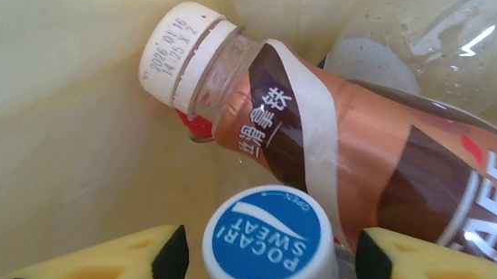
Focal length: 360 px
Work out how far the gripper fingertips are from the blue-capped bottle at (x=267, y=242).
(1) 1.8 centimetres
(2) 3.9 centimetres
(1)
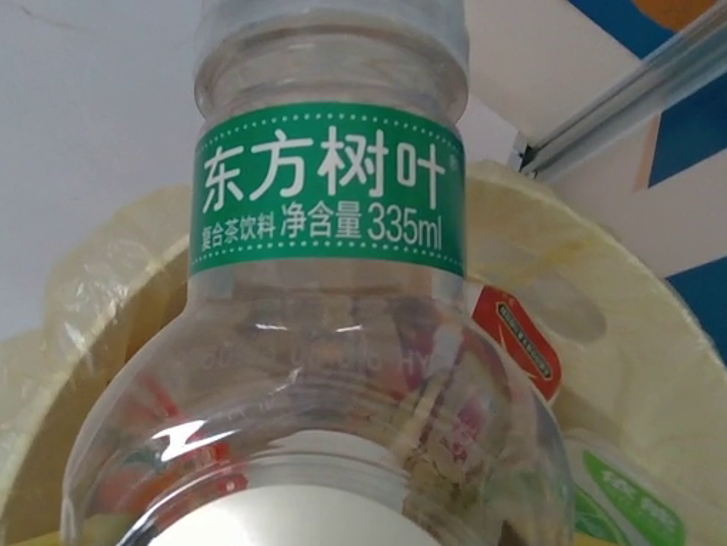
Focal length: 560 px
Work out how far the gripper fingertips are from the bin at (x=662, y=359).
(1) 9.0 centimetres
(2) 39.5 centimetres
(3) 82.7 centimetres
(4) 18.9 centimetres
(4)
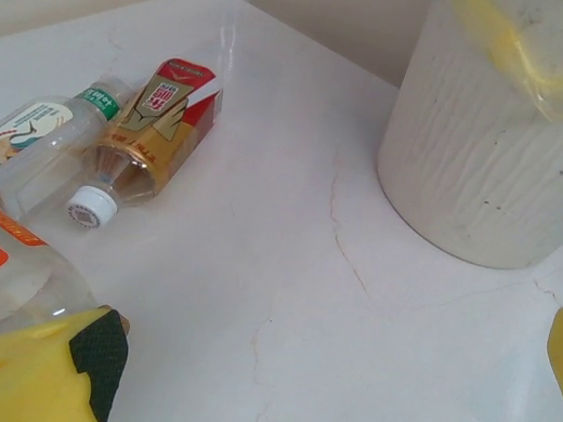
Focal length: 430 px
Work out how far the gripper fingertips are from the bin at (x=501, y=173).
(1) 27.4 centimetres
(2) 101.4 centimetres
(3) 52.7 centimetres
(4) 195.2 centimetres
(1)
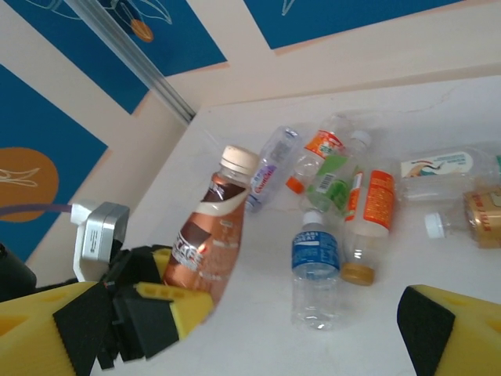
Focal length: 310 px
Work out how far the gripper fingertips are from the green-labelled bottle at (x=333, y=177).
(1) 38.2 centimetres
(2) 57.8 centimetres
(1)
